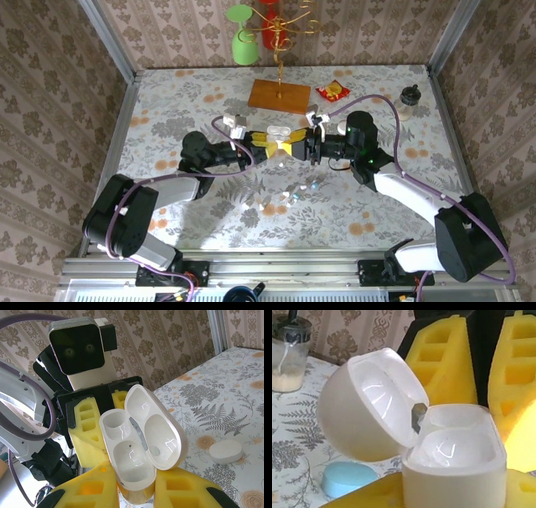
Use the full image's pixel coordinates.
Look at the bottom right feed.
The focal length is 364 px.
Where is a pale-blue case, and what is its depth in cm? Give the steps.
Pixel: (351, 478)
Endpoints: (321, 485), (366, 466)
Apparent span = sqrt((366 - 321)^2 + (485 - 466)^2) = 49 px
Physical span ≈ 5.2 cm
Depth = focal length * physical span / apparent span = 364 * 5.2 / 49 = 38.6 cm
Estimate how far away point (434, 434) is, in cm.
7.5
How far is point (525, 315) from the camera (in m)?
0.146
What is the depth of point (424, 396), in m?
0.093
